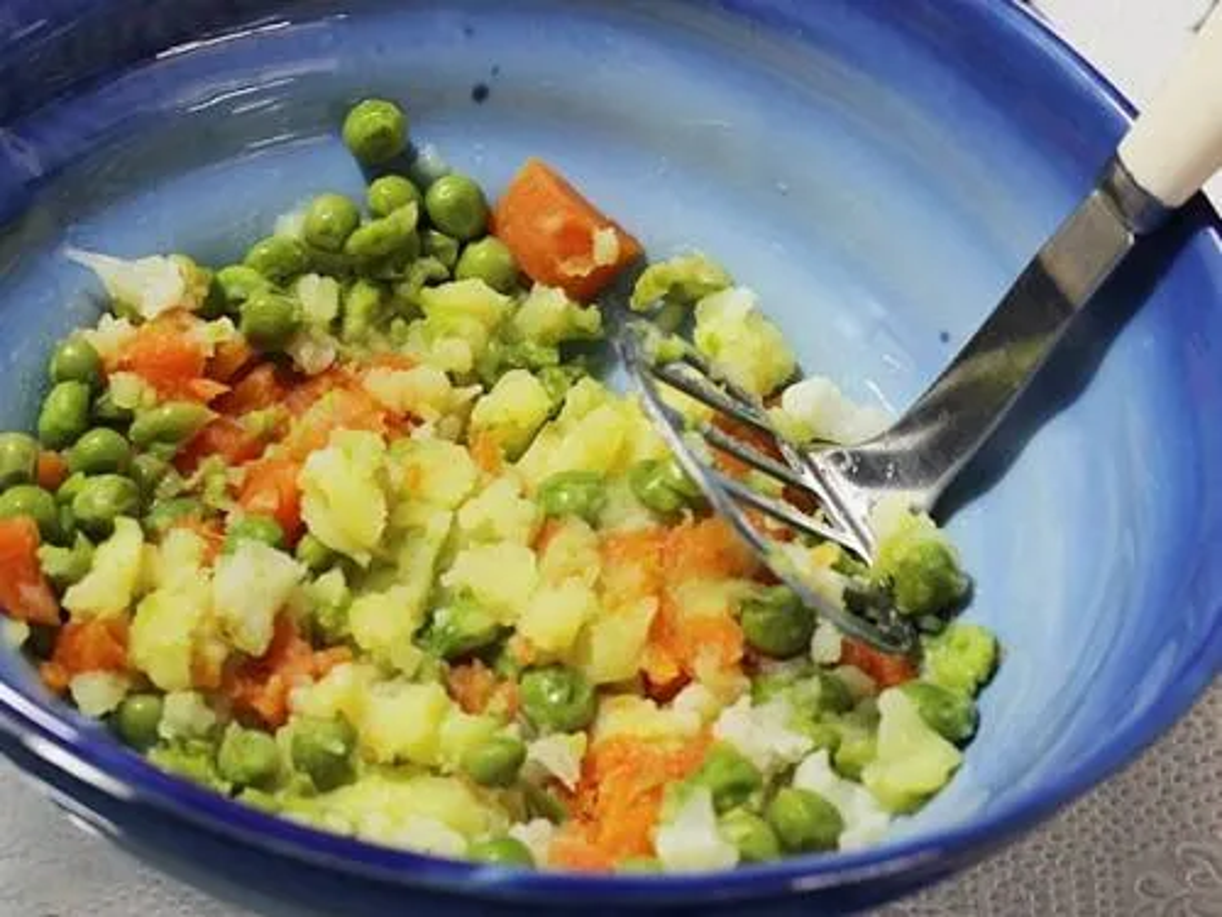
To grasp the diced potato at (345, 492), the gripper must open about 0.4 inches.
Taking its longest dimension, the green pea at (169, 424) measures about 0.5 inches.
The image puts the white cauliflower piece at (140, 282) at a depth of 17.3 inches.
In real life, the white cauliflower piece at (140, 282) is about 0.8 inches long.
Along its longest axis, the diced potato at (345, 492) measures 0.6 inches.
